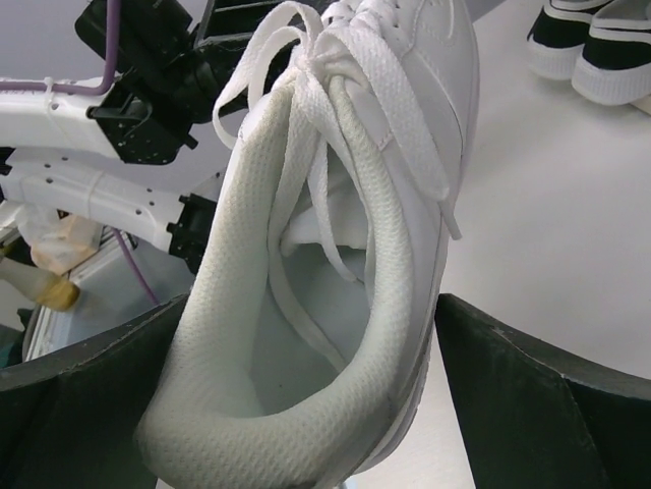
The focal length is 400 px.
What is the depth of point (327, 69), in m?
0.110
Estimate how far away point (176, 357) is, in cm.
10.3
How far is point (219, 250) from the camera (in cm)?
10.9
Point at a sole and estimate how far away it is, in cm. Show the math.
Location: (550, 63)
Edge pixels: (550, 78), (554, 49)
Size in pixels = sqrt((554 - 550)**2 + (78 - 49)**2) = 29 px
True size ~ 3.2 cm
Distance = focal length * true size / size in pixels = 400 * 3.2 / 29 = 44.1 cm
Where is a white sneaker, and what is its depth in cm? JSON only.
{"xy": [344, 119], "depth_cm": 10.6}
